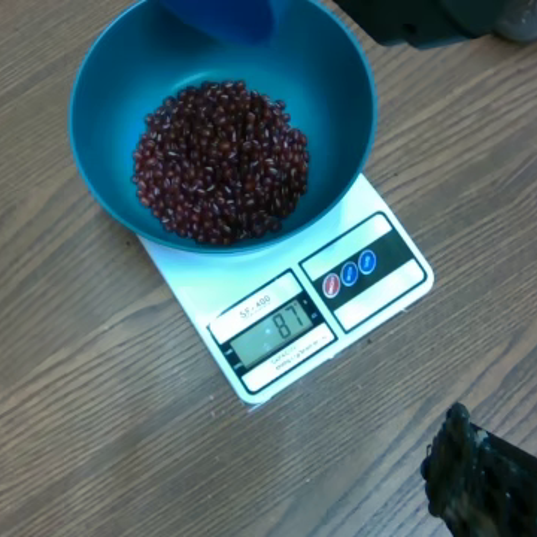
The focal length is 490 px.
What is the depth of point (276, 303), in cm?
31.8
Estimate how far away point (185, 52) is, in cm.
31.7
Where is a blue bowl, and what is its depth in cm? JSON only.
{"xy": [152, 57], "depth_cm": 30.9}
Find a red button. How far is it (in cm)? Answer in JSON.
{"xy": [331, 282], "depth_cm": 31.9}
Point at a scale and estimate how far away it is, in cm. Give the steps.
Location: (285, 300)
Edges: (195, 325), (385, 203)
Span in the image = sqrt((385 - 195)^2 + (325 - 203)^2) = 226 px
True span: about 15.2 cm
Distance = focal length * true span / span in the image = 490 * 15.2 / 226 = 33.0 cm
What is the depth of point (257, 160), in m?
0.307
